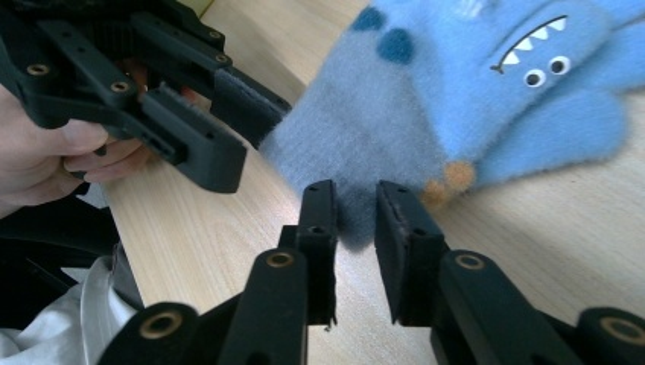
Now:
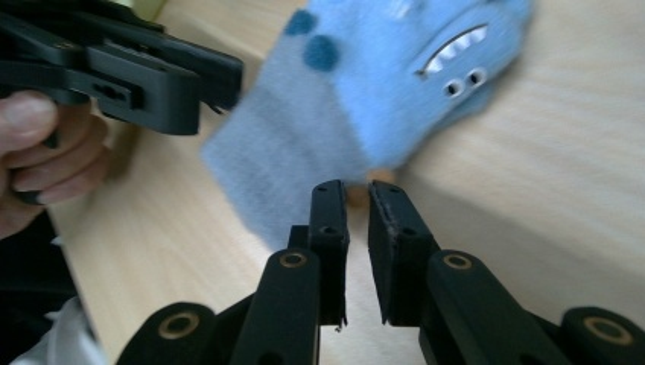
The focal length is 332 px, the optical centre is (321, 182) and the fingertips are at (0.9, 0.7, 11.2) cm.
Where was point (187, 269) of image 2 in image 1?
[246, 246]
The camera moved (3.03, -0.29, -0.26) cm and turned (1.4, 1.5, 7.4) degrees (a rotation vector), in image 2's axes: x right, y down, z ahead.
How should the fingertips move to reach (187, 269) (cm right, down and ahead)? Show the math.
Same point in image 1: (246, 246)
Lens distortion: small
Without the rotation = (246, 246) rotated by (-1.4, -1.5, -7.4) degrees = (246, 265)
Disparity in x = 246 − 187 = 59 px
Pixels from centre = 246 − 321 = -75 px
Depth = (focal length × move right − pixels from centre × move ahead) ÷ disparity = (332 × 3.03 − (-75) × (-0.26)) ÷ 59 = (1005.96 − 19.5) ÷ 59 = 986.46 ÷ 59 = 16.7 cm
Right of the camera = (x − centre x) × depth ÷ focal length = (187 − 321) × 16.7 ÷ 332 = -6.7 cm
Down from the camera = (y − centre y) × depth ÷ focal length = (269 − 182) × 16.7 ÷ 332 = 4.4 cm
Offset = (right, down, depth) − fingertips = (-6.7, 4.4, 16.7) − (0.9, 0.7, 11.2) = (-7.6, 3.7, 5.5) cm
Between the fingers? no
